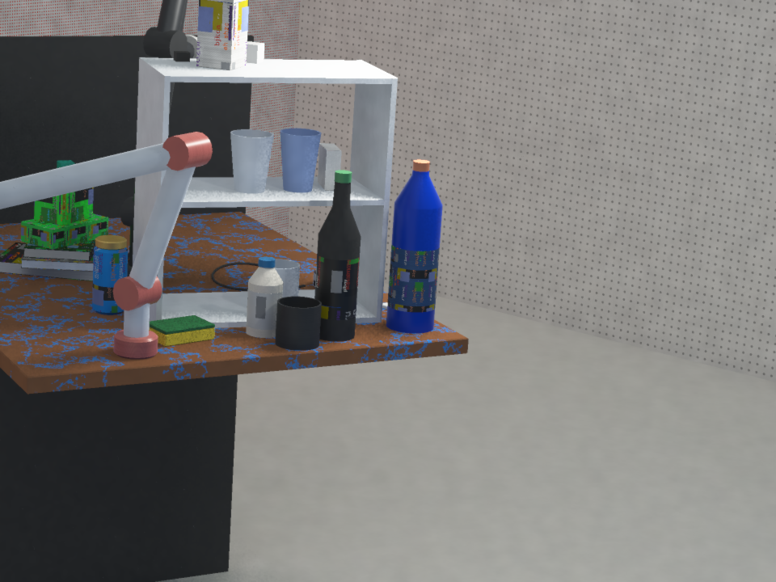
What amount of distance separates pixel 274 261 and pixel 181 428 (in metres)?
1.134

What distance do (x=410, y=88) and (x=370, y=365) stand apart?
1267 mm

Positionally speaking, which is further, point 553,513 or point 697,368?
point 697,368

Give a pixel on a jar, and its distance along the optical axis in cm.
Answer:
(108, 272), 359.6 cm

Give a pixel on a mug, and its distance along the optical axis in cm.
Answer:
(298, 323), 347.4 cm

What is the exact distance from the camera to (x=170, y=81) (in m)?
3.439

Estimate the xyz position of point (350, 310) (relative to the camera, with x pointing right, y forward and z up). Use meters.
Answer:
(-0.067, 3.552, -0.035)

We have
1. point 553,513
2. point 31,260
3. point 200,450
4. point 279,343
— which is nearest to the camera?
point 279,343

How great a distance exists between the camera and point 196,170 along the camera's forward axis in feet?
14.506

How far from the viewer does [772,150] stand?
6.387 metres

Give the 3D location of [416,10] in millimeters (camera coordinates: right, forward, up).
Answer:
(103, 7128, 1005)

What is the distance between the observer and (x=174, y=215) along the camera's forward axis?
10.816ft

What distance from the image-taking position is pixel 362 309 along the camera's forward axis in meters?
3.731

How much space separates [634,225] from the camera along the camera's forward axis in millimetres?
6740

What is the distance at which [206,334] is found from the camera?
3.503m

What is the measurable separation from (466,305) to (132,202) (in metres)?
3.473

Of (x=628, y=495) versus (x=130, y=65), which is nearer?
(x=130, y=65)

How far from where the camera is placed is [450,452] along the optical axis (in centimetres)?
565.2

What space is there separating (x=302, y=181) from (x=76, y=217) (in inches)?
20.43
